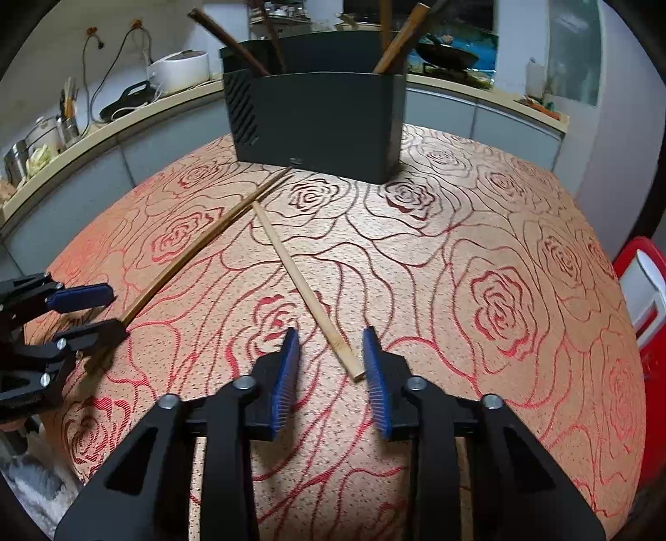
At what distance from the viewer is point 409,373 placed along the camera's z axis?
0.09 m

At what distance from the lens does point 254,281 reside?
160 millimetres

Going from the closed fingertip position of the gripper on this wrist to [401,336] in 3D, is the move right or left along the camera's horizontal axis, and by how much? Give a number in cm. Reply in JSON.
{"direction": "right", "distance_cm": 3.7}

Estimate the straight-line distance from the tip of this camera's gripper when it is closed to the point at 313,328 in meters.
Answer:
0.01

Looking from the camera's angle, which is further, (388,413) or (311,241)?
(311,241)

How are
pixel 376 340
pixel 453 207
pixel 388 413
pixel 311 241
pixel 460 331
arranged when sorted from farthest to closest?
pixel 453 207
pixel 311 241
pixel 460 331
pixel 376 340
pixel 388 413

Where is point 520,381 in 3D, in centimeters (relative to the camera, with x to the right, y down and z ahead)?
(10.6, 6.1, 10.5)

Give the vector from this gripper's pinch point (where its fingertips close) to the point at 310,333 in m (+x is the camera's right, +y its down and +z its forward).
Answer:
(-0.012, -0.004, 0.005)

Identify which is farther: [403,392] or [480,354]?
[480,354]

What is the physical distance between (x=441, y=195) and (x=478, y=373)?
0.606ft

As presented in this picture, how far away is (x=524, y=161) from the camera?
35.6cm

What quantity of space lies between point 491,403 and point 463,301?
91 mm

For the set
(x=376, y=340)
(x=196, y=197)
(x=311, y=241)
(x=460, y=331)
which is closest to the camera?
(x=376, y=340)

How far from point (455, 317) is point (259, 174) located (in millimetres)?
247

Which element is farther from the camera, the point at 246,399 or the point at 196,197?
the point at 196,197

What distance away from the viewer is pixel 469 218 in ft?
0.69

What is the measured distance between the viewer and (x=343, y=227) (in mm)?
198

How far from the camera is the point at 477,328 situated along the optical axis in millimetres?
132

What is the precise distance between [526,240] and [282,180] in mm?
256

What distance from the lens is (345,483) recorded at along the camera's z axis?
0.08 meters

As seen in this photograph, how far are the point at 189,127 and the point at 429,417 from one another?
35.62 inches

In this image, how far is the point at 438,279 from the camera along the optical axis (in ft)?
0.52

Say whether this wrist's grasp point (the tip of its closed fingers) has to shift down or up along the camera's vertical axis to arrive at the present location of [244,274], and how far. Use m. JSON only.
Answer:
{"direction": "up", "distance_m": 0.036}

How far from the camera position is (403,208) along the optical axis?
217 mm

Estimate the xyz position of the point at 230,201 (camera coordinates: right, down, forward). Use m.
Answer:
(-0.099, -0.071, 0.233)

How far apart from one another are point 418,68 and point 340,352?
1580 mm

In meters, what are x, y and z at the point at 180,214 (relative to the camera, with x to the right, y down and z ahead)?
(-0.153, -0.059, 0.223)
